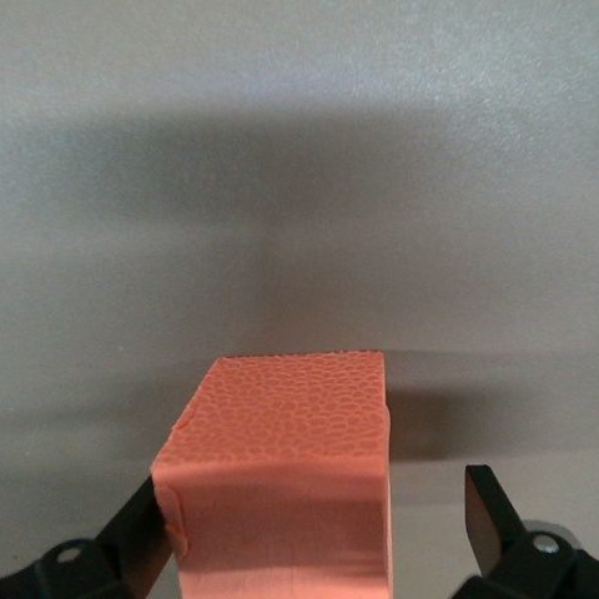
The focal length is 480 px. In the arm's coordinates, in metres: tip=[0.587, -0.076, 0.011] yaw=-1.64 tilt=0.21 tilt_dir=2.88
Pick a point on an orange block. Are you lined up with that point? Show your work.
Orange block: pixel (271, 468)
Spot straight below the gripper: (324, 477)
Error right in the image ≈ -0.008 m
Error up in the image ≈ 0.034 m
Image right, in the arm's axes = (cos(yaw), sin(yaw)) = (cos(-1.64), sin(-1.64)) = (-0.069, -0.998)
Image up, in the arm's axes = (-sin(yaw), cos(yaw)) = (0.998, -0.069)
Move = error right × image right + error up × image up = -0.008 × (-0.069, -0.998) + 0.034 × (0.998, -0.069) = (0.034, 0.006) m
Target = tip + move = (0.587, -0.076) + (0.034, 0.006) = (0.621, -0.070) m
Length of the move = √(0.034² + 0.006²) = 0.035 m
Lined up (within 0.02 m)? 0.035 ≥ 0.02, so no
